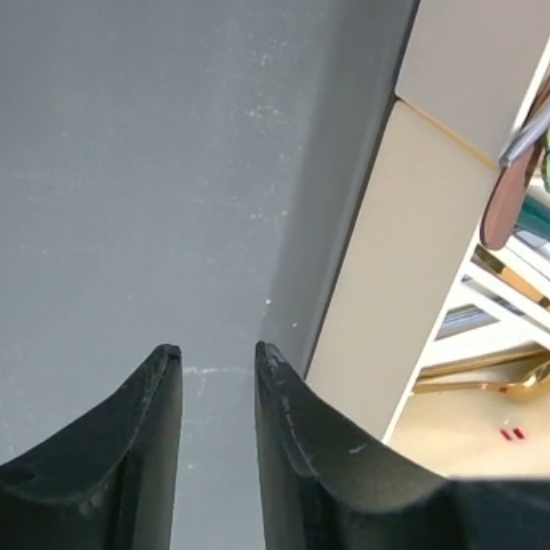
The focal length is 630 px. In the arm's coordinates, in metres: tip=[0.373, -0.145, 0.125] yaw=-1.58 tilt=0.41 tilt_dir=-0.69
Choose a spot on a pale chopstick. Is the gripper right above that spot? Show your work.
Pale chopstick: pixel (520, 251)
Going straight down, the gripper lands at: (144, 185)
Gap right in the picture: about 0.168 m
Gap up in the picture: about -0.048 m
Picture right, in the arm's axes = (cos(yaw), sin(yaw)) = (cos(-1.58), sin(-1.58)) = (-0.009, -1.000)
Picture up, in the arm's axes = (-sin(yaw), cos(yaw)) = (1.000, -0.009)
Move = gap right * picture right + gap up * picture up = 0.168 * (-0.009, -1.000) + (-0.048) * (1.000, -0.009) = (-0.050, -0.168) m
Target = tip + move = (0.373, -0.145) + (-0.050, -0.168) = (0.323, -0.313) m
Length of the move = sqrt((-0.050)^2 + (-0.168)^2) = 0.175 m
Lined up (within 0.02 m)? 0.175 >= 0.02, so no
